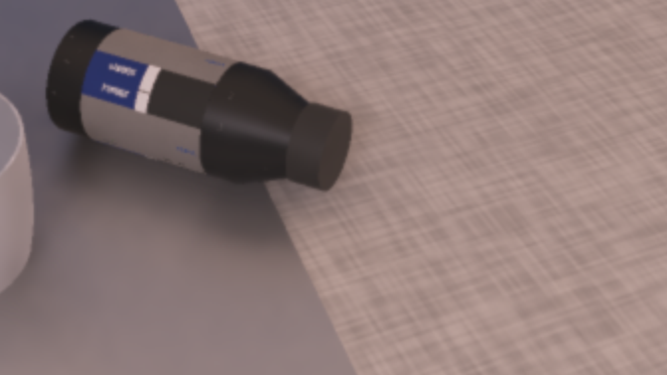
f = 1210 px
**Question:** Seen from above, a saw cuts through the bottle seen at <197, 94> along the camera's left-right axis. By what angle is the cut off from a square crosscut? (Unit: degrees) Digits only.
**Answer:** 67

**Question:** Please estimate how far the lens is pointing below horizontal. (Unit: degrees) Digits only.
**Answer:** 40

